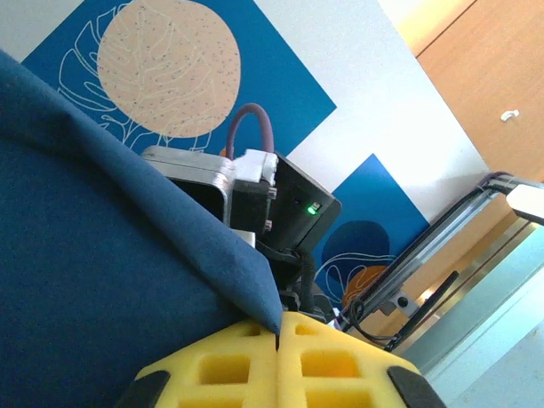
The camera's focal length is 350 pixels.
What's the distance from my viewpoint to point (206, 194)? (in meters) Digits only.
0.137

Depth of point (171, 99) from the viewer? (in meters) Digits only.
0.614

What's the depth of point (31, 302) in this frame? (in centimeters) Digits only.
7.9

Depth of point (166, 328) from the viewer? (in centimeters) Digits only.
7.9

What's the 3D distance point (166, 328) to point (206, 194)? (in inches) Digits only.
2.6

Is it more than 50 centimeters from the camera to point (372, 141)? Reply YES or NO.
YES

